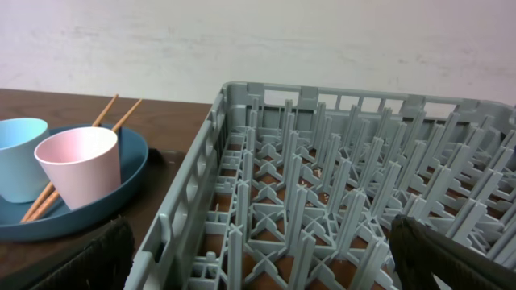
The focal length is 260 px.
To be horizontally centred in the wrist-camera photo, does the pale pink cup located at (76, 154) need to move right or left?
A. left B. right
B
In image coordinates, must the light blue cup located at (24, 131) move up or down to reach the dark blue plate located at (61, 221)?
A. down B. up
A
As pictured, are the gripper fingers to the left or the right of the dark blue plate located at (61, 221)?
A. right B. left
A
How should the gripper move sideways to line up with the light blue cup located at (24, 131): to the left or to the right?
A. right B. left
B
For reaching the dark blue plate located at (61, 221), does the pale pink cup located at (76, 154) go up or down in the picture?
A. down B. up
A
